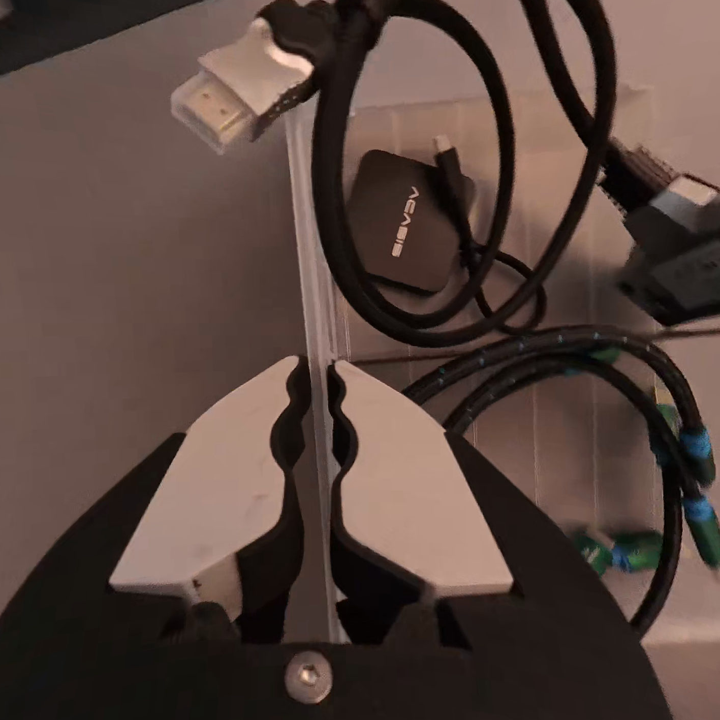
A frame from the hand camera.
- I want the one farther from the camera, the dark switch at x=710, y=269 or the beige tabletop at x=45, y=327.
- the beige tabletop
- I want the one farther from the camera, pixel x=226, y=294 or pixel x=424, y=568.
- pixel x=226, y=294
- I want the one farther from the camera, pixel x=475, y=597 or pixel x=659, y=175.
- pixel x=659, y=175
